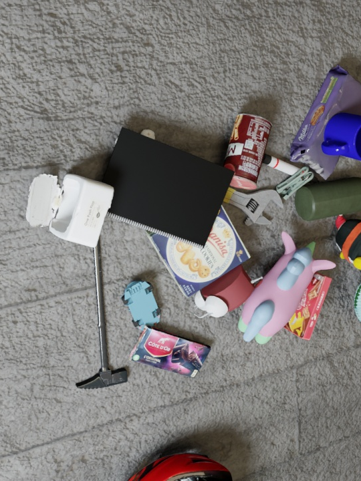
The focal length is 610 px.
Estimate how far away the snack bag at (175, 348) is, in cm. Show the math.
Edge pixels: (137, 343), (203, 363)
Real span ≈ 13.2 cm
Span in the image = √((203 - 137)² + (363 - 343)²) = 69 px
Depth = focal length · real span / span in the image = 610 · 13.2 / 69 = 116.7 cm
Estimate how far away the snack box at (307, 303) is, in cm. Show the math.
Edge pixels: (329, 277), (296, 335)
Real span ≈ 13.6 cm
Span in the image = √((329 - 296)² + (335 - 277)²) = 67 px
Depth = focal length · real span / span in the image = 610 · 13.6 / 67 = 123.8 cm
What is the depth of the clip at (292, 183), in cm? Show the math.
Edge pixels: (278, 194), (311, 169)
Real span ≈ 7.9 cm
Span in the image = √((311 - 278)² + (194 - 169)²) = 41 px
Depth = focal length · real span / span in the image = 610 · 7.9 / 41 = 117.5 cm
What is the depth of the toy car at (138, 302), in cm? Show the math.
Edge pixels: (133, 280), (149, 326)
Real span ≈ 8.9 cm
Span in the image = √((149 - 133)² + (326 - 280)²) = 49 px
Depth = focal length · real span / span in the image = 610 · 8.9 / 49 = 110.8 cm
